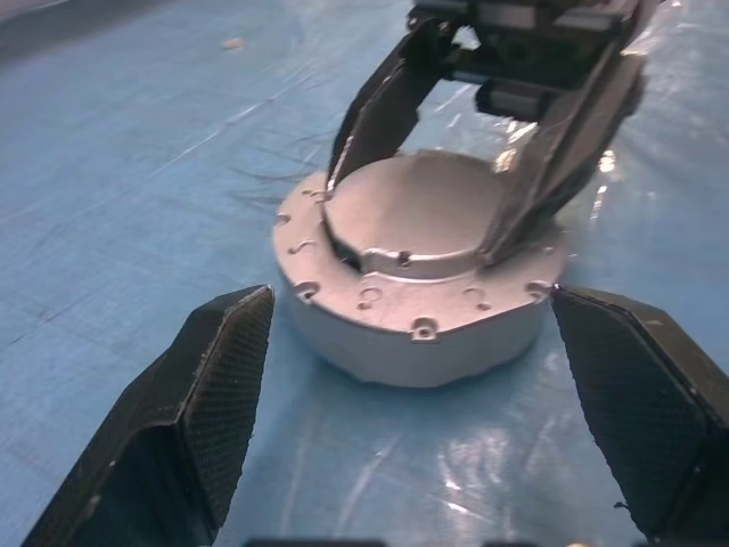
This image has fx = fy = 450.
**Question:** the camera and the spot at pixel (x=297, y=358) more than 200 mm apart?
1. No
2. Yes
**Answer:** 1

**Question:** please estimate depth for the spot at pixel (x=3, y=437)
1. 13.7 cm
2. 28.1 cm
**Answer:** 1

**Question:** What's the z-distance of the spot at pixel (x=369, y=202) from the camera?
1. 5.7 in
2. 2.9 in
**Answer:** 1

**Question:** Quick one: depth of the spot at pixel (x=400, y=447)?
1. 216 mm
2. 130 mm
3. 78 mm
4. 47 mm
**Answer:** 2

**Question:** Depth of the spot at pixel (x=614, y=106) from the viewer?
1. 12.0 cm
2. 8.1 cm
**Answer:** 1

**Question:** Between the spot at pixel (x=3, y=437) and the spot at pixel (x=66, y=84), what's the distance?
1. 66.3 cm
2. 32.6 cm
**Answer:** 2

